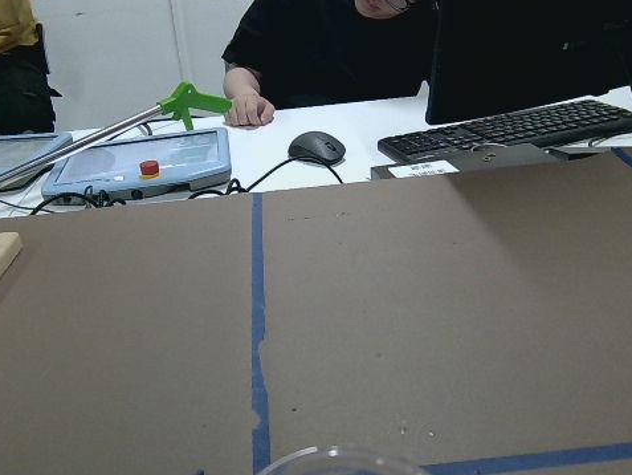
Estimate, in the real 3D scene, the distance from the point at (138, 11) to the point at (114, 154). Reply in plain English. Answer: It's about 1.500 metres.
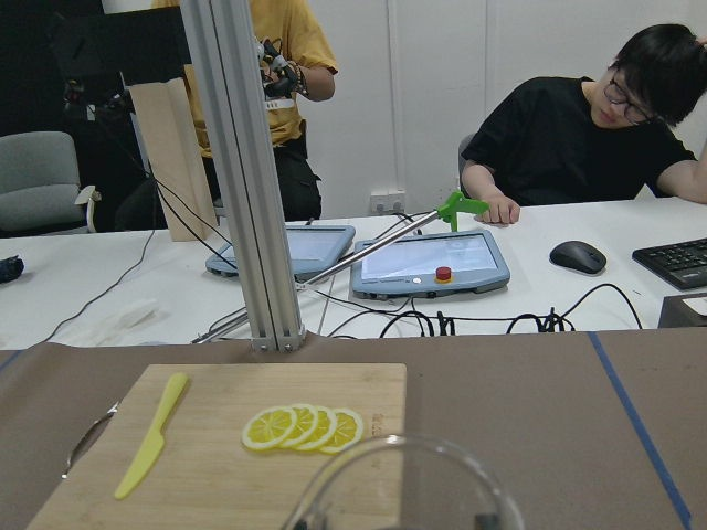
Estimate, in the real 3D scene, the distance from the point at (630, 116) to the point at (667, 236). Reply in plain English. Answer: It's about 0.333 metres.
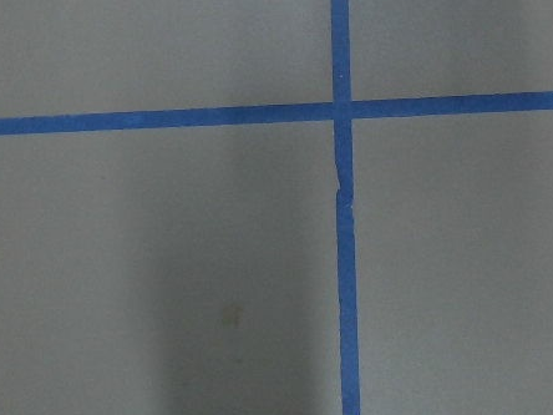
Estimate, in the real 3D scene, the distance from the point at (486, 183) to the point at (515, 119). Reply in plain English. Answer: It's about 0.039 metres.
